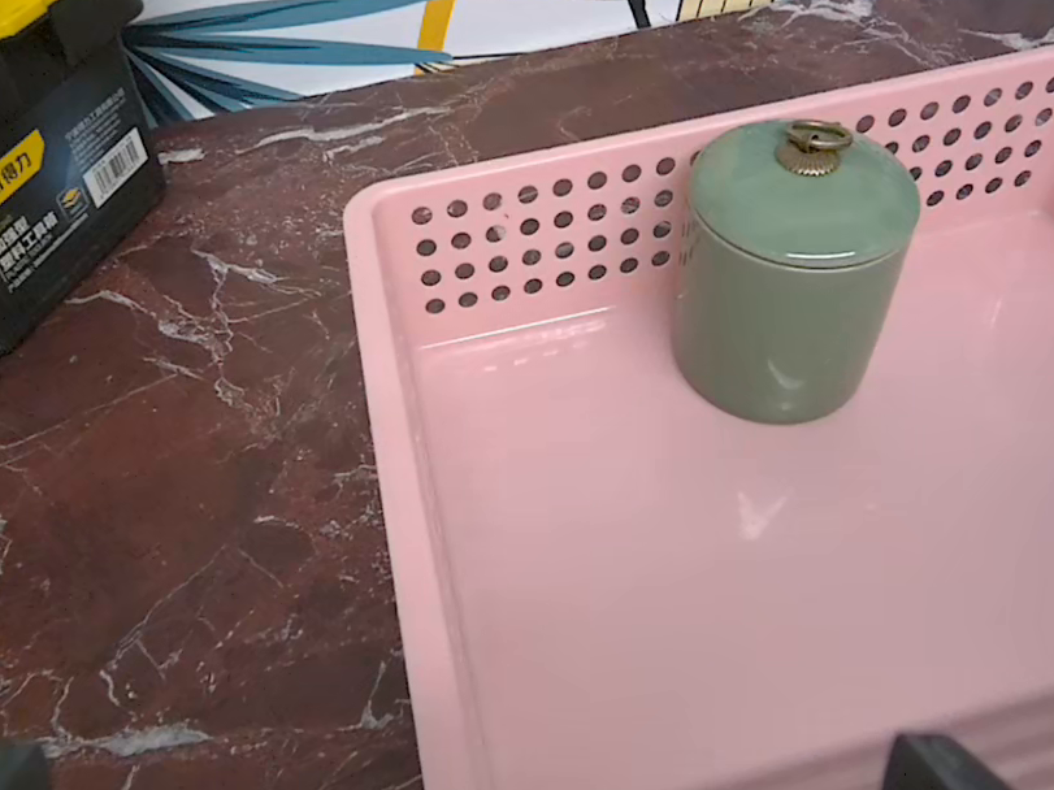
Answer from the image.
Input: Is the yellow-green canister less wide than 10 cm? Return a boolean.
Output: true
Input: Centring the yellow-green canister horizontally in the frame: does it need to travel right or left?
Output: left
